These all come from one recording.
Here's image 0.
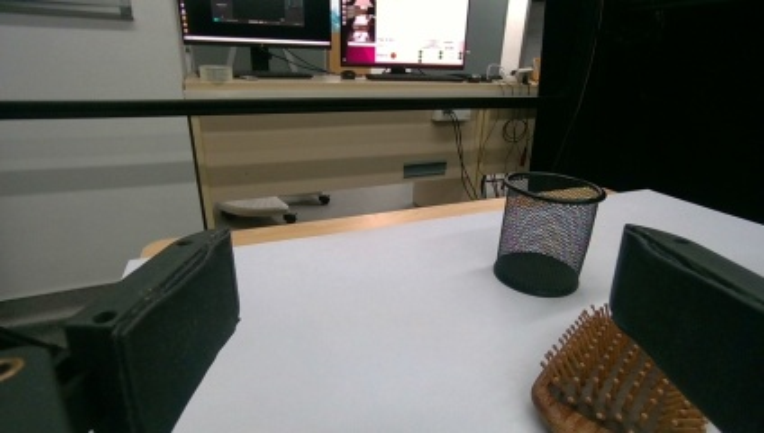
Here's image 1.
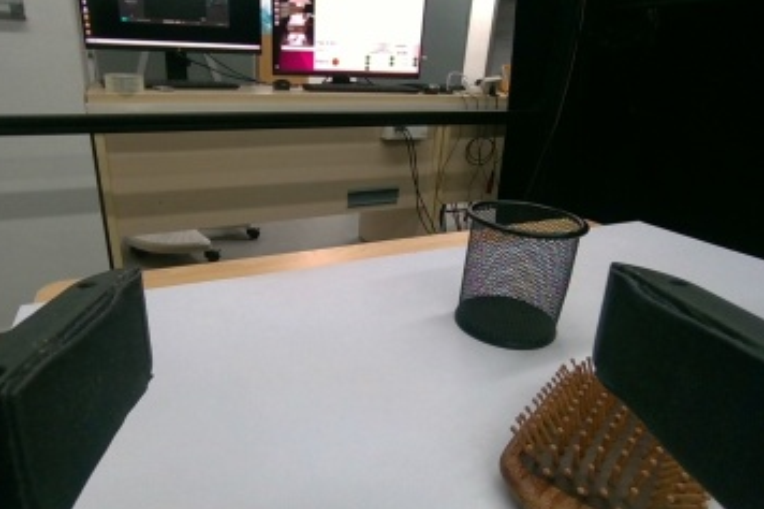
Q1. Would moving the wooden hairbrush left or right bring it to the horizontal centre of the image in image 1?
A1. left

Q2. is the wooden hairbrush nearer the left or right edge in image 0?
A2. right

